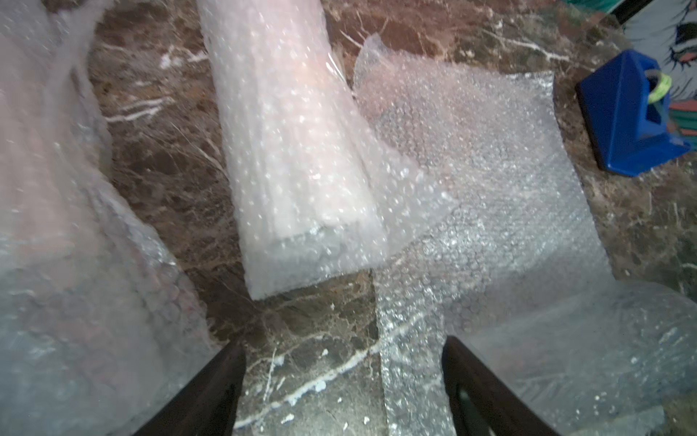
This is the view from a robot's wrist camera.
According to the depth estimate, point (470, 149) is 292 mm from the camera.
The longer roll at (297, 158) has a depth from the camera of 136 mm.
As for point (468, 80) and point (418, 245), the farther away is point (468, 80).
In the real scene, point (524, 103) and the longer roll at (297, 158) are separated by 369 mm, point to point.
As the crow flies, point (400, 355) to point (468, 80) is 328 mm.
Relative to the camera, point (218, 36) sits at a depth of 169 mm.
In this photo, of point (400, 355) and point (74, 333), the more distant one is point (400, 355).
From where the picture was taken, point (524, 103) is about 345 mm away.
